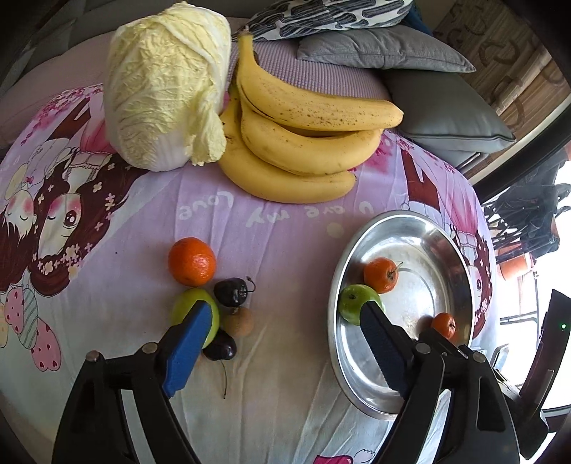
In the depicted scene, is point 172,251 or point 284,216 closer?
point 172,251

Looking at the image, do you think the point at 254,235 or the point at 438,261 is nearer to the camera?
the point at 254,235

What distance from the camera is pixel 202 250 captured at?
0.507 feet

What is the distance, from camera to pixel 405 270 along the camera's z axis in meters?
0.23

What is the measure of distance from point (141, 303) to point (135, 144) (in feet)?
0.44

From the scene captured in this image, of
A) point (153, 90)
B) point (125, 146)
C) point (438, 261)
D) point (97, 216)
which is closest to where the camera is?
point (153, 90)

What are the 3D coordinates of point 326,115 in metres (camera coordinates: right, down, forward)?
(0.036, -0.110, 0.159)

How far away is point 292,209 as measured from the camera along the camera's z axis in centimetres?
22.1

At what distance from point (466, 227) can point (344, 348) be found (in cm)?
32.2

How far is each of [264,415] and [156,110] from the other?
24.7 cm

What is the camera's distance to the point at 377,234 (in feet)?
0.69

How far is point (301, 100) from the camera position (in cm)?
14.7

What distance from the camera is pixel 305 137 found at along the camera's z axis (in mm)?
179

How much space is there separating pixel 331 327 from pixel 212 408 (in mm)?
124

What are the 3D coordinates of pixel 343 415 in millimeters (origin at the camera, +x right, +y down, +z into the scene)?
(58, 167, 160)

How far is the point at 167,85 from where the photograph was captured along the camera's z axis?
0.297ft

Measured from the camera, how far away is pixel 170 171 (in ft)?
0.65

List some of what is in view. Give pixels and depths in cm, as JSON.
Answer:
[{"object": "cabbage", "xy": [164, 85], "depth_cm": 9.0}, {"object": "small brown fruit", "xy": [238, 321], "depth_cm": 15.9}, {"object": "steel bowl", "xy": [460, 257], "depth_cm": 22.1}, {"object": "green fruit", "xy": [183, 302], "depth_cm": 13.8}]
